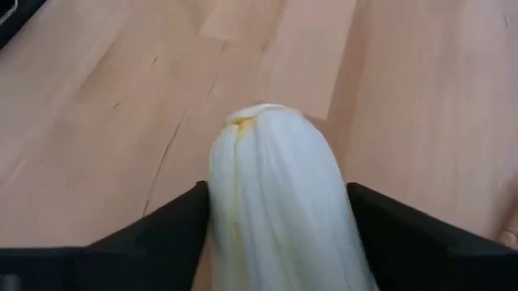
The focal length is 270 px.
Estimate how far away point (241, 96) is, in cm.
15.0
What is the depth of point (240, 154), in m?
0.09
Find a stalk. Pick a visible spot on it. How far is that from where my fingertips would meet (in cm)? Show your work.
Where the fingertips would meet: pixel (282, 192), depth ~ 10.9 cm
Stalk: pixel (275, 186), depth ~ 8.7 cm
Ahead = object depth - fingertip depth = 8.7 - 10.9 = -2.2 cm
Right of the fingertips ~ -0.4 cm
Down from the fingertips ~ -0.6 cm
Straight-line distance = sqrt(ahead**2 + right**2 + down**2) = sqrt((-2.2)**2 + (-0.4)**2 + (-0.6)**2) = 2.3 cm
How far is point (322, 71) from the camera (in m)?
0.16
